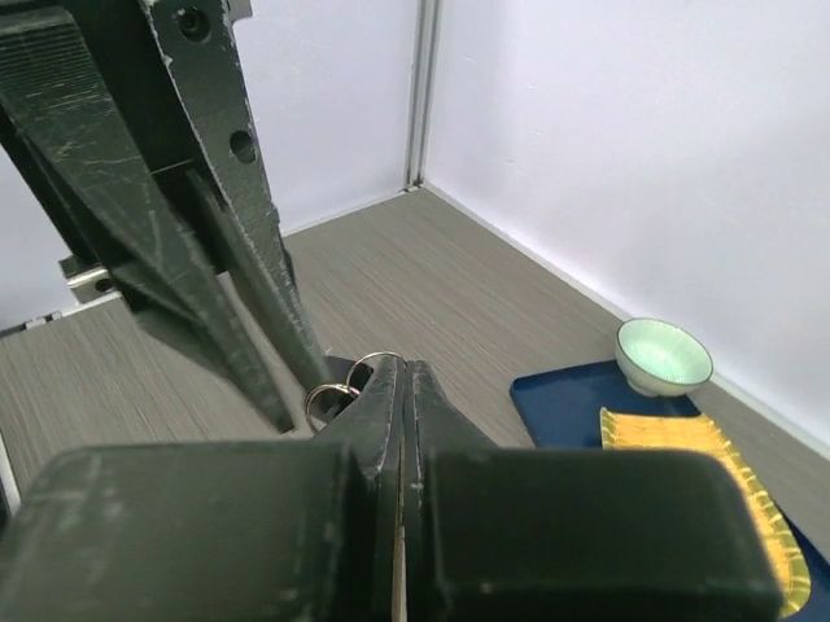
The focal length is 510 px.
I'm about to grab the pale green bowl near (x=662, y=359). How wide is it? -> About 11.5 centimeters
